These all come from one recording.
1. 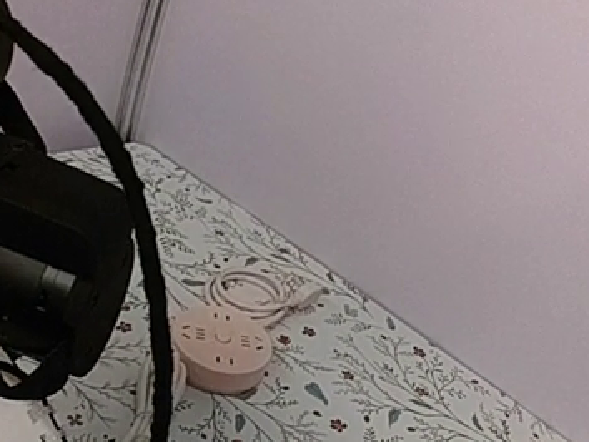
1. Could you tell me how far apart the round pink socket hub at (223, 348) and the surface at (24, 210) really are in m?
0.384 meters.
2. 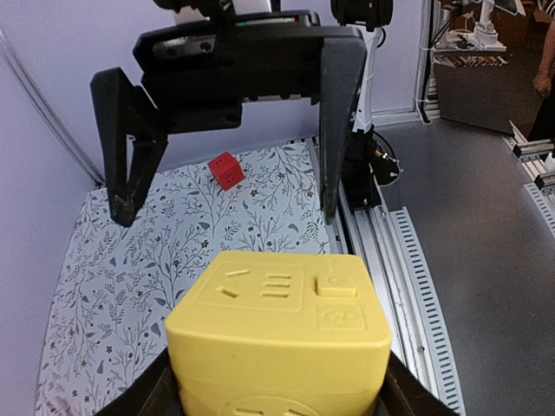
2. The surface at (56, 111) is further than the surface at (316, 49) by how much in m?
0.543 meters.
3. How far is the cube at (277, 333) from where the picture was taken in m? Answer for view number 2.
0.068 meters.
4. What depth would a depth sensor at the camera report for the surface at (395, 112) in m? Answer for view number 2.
0.749 meters.
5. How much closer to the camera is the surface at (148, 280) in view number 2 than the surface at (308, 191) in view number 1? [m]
0.198 meters.
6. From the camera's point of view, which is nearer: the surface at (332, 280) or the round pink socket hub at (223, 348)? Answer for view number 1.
The round pink socket hub at (223, 348).
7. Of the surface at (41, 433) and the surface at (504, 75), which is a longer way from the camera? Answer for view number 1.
The surface at (504, 75).
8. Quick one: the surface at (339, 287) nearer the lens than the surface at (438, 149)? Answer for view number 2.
Yes.
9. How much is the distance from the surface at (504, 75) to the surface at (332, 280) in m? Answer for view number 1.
0.351 meters.
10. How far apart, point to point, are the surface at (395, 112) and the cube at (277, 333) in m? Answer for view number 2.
0.811 meters.
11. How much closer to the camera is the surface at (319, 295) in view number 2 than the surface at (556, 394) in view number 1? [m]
0.526 meters.
